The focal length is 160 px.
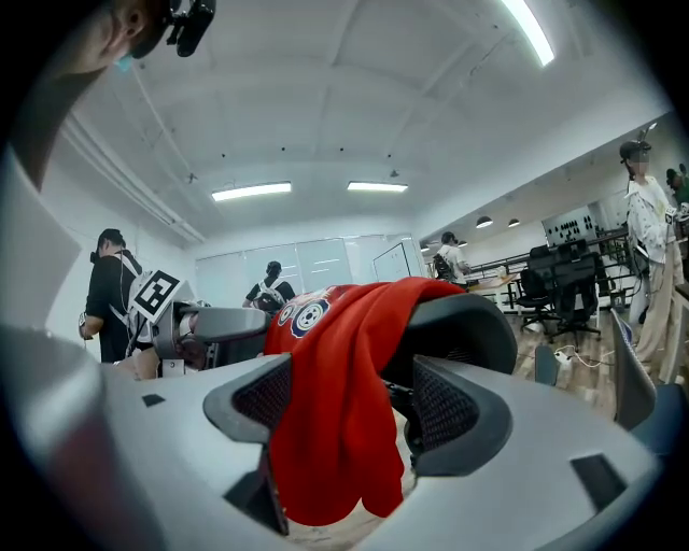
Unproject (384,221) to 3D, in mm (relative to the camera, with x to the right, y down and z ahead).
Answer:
(1034, -1506, 4305)

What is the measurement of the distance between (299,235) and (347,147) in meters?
2.093

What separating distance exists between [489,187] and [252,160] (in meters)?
4.569

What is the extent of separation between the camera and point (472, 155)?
2.436m

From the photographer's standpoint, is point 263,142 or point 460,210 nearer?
point 263,142

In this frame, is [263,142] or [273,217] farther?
[273,217]

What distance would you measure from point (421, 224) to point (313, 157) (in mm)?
3333

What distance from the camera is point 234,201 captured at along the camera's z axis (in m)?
2.902

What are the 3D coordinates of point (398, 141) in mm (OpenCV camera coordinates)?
(1045, -2731, 2672)

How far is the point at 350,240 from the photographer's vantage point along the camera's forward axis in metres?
3.902

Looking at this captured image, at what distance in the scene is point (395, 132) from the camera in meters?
2.466

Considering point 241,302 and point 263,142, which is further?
point 241,302

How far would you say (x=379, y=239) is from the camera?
4147 millimetres

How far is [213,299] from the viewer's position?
2.779m

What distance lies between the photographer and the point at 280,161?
8.586 feet

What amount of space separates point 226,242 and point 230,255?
1.072 feet

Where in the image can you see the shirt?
(334, 356)

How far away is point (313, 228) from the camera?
3.682 meters
